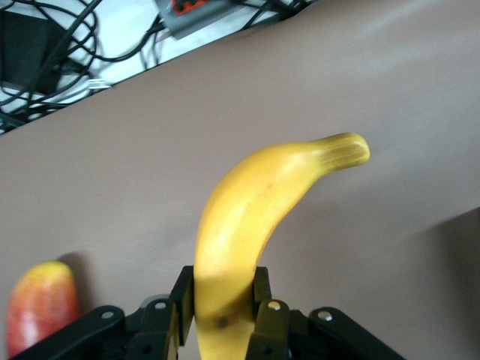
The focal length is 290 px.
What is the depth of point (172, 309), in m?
0.115
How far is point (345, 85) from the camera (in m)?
0.335
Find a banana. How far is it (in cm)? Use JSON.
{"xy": [257, 193], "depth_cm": 13.4}
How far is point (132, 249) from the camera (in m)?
0.333
